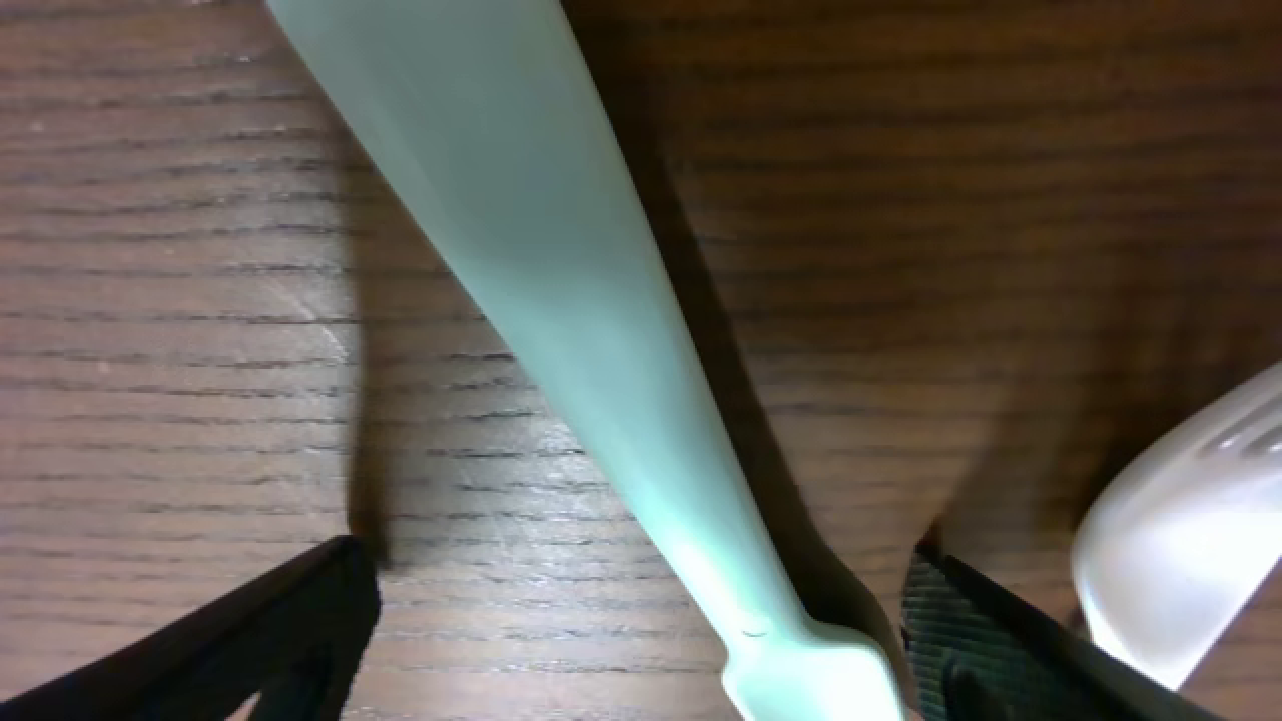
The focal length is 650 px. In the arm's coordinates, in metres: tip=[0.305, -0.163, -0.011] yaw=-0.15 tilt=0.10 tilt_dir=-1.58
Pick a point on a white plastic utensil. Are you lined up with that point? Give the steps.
White plastic utensil: pixel (455, 81)
Spot straight below the gripper: (633, 575)
Offset right in the image ≈ -0.015 m
Offset up in the image ≈ 0.071 m
Image right, in the arm's axes = (cos(yaw), sin(yaw)) = (cos(-0.15), sin(-0.15)) = (0.989, -0.149)
Image up, in the arm's axes = (-sin(yaw), cos(yaw)) = (0.149, 0.989)
Move = offset right · image right + offset up · image up = -0.015 · (0.989, -0.149) + 0.071 · (0.149, 0.989) = (-0.004, 0.072) m
Goal = tip + move = (0.305, -0.163) + (-0.004, 0.072) = (0.301, -0.091) m
Length of the move = √((-0.004)² + 0.072²) = 0.072 m
Lined up (within 0.02 m)? 0.072 ≥ 0.02, so no
